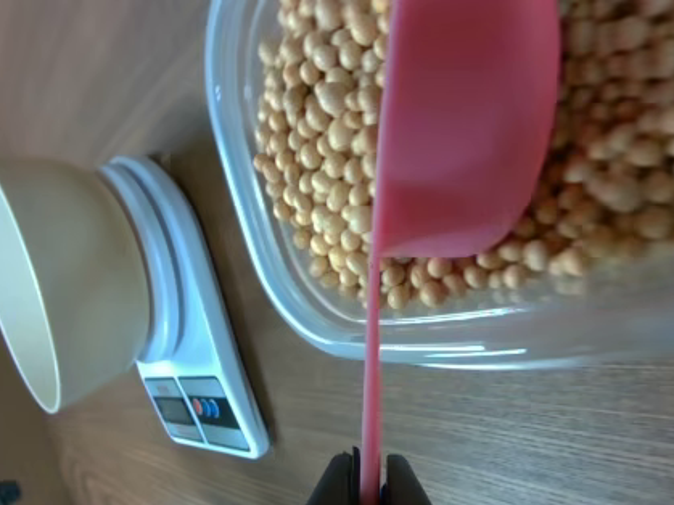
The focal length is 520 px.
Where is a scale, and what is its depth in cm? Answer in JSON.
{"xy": [189, 361], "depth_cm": 35.1}
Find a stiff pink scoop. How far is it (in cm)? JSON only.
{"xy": [475, 57], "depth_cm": 9.9}
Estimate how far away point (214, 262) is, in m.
0.339
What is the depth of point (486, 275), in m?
0.129
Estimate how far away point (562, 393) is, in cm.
18.2
